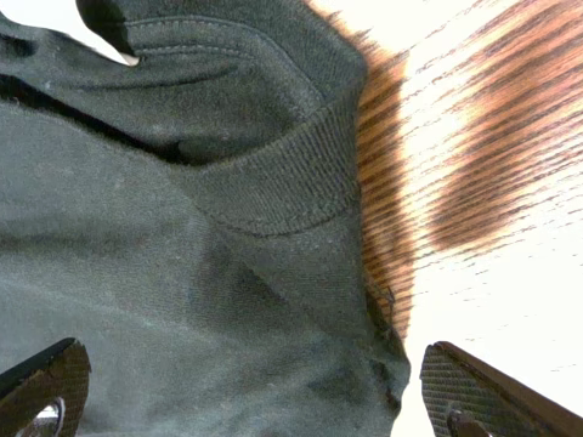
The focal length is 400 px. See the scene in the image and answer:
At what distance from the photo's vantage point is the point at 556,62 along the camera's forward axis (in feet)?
0.30

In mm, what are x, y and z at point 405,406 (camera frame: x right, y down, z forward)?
(41, 69, 148)

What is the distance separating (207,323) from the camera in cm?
14.2

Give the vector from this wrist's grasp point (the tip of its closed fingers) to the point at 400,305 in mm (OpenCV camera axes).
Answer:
(44, -6, 36)

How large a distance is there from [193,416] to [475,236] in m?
0.14

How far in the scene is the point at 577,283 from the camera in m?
0.11

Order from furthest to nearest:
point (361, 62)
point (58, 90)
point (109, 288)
point (109, 288), point (58, 90), point (361, 62)

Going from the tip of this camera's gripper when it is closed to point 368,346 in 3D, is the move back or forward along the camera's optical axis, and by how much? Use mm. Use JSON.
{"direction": "forward", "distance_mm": 41}

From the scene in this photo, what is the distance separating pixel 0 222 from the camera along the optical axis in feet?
0.51

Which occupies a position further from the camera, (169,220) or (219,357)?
(219,357)

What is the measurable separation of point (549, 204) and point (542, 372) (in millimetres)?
55

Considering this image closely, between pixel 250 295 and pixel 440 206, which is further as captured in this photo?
pixel 250 295

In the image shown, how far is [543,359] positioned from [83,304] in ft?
0.55

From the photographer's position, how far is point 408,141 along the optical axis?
4.29 inches

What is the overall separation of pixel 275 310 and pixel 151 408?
9.3 cm

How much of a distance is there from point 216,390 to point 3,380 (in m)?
0.11

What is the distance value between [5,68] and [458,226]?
0.15 meters

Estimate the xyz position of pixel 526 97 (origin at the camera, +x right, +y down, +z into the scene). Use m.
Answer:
(0.055, -0.028, 0.097)

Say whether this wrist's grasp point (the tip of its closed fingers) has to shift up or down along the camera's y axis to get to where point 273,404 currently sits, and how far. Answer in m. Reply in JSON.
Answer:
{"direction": "down", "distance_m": 0.040}

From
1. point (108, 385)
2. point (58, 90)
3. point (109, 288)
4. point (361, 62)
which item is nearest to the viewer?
point (361, 62)

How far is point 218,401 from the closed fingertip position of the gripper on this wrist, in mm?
86

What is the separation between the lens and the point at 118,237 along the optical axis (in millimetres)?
143

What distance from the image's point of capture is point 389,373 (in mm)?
142

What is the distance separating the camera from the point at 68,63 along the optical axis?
0.378ft

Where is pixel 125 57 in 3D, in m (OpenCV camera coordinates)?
(-0.049, -0.047, 0.111)

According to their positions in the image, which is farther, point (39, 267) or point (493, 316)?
point (39, 267)

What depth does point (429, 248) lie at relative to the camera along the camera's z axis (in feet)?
0.39
